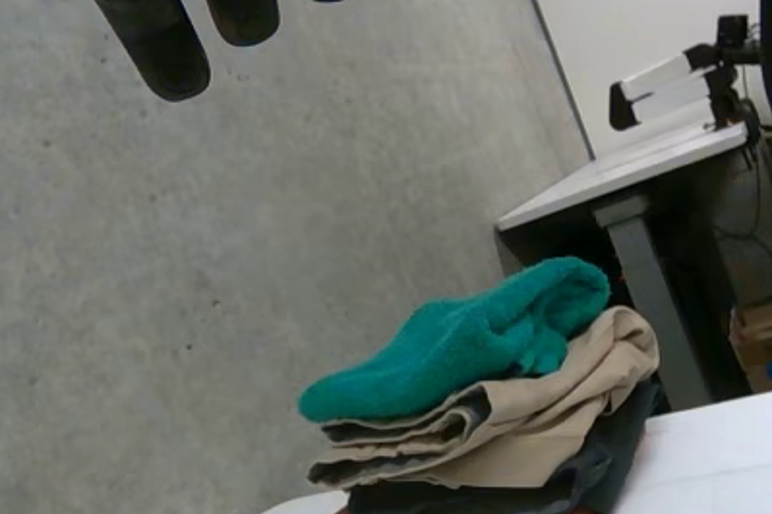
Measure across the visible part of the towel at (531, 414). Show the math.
Actual size ≈ 25.3 cm
Opposite edges: (365, 484), (656, 363)
Size in the image = √((656 - 365)² + (484 - 363)²) = 315 px
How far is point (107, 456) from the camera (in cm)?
74.3
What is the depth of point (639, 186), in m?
1.704
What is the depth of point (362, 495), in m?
0.585
